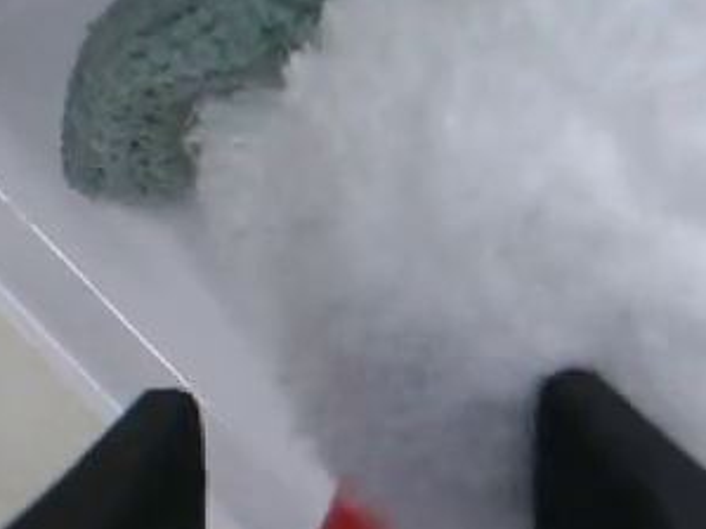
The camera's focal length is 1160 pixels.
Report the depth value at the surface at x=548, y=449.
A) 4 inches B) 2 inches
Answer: A
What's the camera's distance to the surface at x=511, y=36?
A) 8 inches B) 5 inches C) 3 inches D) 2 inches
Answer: B
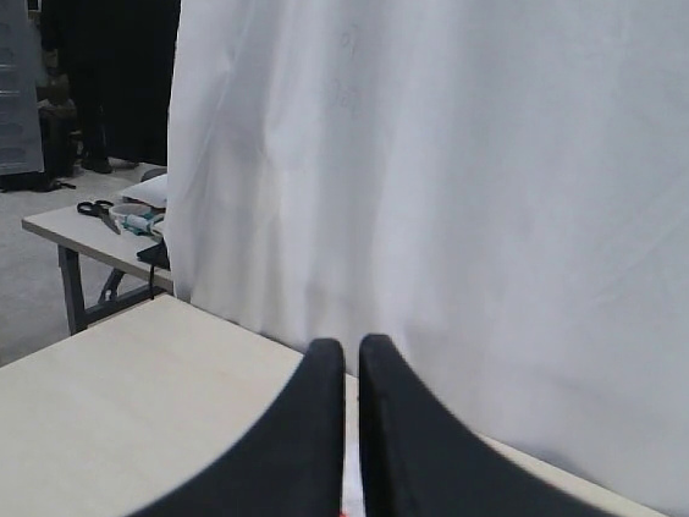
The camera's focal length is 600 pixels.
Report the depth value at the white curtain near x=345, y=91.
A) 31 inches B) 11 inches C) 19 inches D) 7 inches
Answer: A
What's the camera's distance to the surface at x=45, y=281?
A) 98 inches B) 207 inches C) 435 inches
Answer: A
